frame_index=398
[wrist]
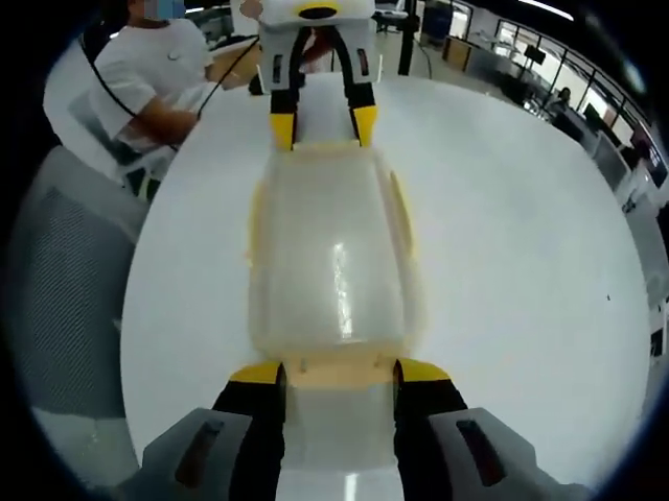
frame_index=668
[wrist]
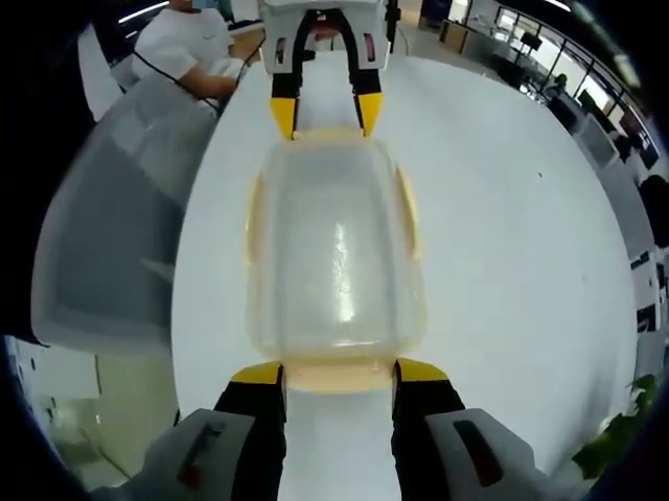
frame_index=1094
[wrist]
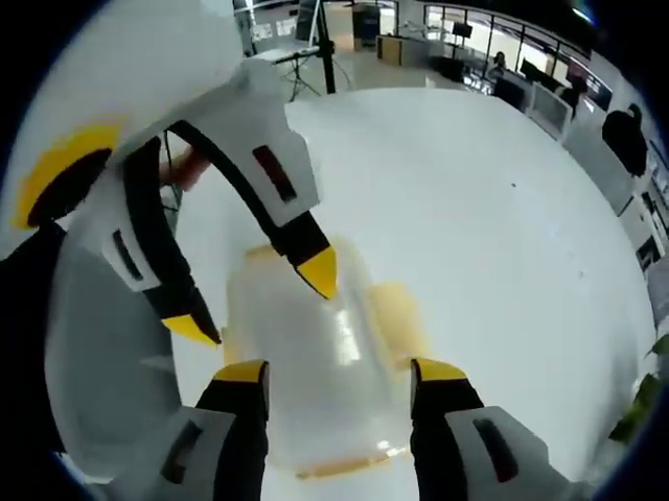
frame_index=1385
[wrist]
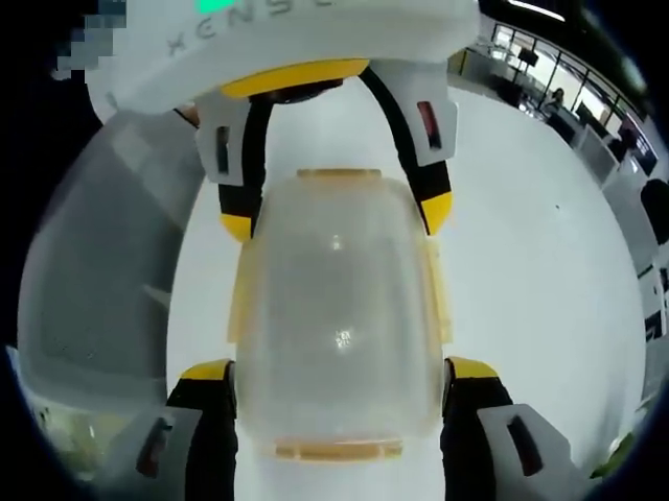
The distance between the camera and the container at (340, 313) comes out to 14.3 centimetres.
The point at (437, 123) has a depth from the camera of 7.7 centimetres.
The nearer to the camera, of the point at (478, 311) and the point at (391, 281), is the point at (391, 281).
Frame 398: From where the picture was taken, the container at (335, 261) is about 15.4 centimetres away.
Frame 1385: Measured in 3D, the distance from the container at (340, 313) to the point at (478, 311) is 14.1 centimetres.
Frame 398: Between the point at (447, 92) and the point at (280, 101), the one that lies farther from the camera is the point at (447, 92).
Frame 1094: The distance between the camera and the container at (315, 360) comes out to 19.8 centimetres.
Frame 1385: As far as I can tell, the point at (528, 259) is 20.5 centimetres from the camera.
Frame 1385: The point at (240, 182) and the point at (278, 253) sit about 6.9 centimetres from each other.
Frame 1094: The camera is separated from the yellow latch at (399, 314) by 21.5 centimetres.
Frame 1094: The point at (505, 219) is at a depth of 26.7 centimetres.
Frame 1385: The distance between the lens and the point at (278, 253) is 16.0 centimetres.
